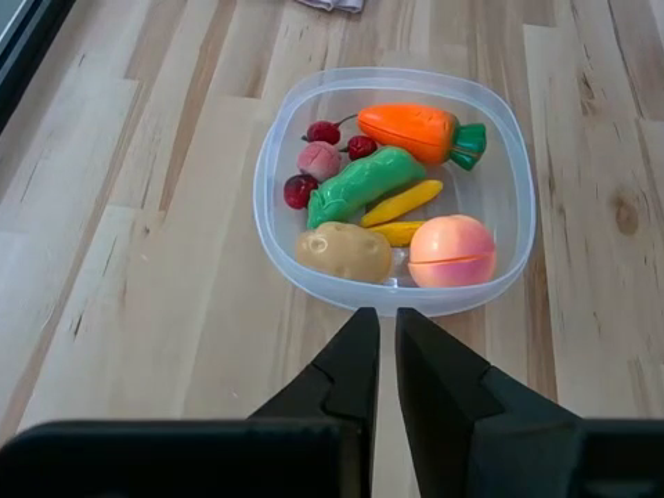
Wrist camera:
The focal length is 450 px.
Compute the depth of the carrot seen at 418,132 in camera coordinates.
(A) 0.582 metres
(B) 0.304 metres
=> B
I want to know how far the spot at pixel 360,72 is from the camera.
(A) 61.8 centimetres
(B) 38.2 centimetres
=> B
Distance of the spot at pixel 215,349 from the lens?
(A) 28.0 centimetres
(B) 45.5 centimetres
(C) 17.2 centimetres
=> A
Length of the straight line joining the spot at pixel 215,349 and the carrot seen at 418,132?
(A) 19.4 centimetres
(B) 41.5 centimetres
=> A
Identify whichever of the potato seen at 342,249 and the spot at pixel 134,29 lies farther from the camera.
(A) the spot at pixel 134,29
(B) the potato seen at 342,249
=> A
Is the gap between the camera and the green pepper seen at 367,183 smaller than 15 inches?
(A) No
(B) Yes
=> B
